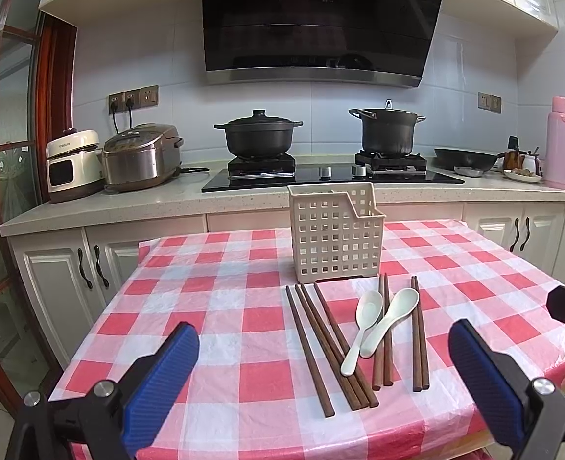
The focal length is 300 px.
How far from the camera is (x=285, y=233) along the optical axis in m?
0.740

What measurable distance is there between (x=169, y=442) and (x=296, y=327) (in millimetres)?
219

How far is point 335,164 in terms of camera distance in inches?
48.09

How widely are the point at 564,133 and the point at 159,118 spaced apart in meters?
1.731

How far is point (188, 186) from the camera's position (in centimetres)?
93.6

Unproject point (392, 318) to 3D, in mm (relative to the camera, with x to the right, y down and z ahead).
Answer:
(141, 114, 361)

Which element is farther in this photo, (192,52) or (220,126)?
(192,52)

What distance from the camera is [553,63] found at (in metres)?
0.897

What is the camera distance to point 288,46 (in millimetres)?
1016

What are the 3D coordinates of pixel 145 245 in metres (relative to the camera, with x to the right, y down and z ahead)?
(-0.366, 0.038, 0.743)

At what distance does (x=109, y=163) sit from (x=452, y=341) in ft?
3.463

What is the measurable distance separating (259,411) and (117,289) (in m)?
0.741

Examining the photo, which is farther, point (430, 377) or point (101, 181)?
point (101, 181)

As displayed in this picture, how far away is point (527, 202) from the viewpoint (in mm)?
816

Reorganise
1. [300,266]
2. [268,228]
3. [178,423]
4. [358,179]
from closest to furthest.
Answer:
[178,423]
[300,266]
[268,228]
[358,179]

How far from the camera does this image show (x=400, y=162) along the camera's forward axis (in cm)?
96.5

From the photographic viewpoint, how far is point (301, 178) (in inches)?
35.24

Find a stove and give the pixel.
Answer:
(330, 172)
